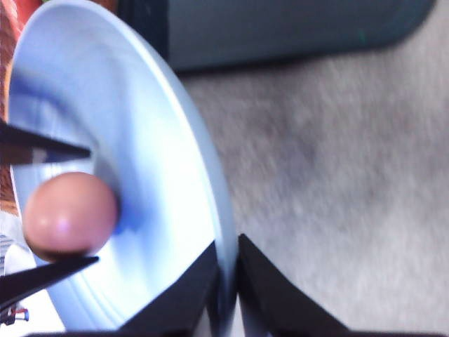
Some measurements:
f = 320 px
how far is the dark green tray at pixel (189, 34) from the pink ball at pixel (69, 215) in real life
6.6 inches
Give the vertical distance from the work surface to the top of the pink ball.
4.7 inches
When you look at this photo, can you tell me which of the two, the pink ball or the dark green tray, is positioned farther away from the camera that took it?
the dark green tray
